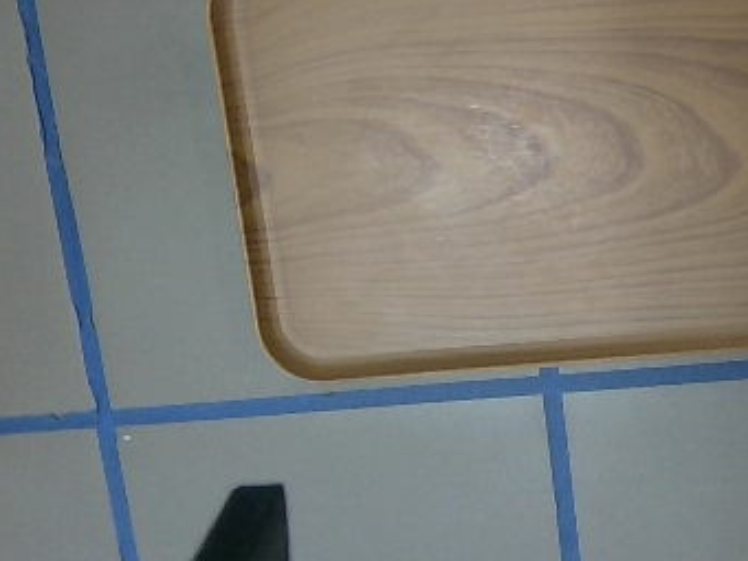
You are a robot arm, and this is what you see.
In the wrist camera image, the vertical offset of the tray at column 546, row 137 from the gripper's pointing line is 2.3 centimetres up.
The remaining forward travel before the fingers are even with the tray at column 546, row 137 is 34.3 centimetres.
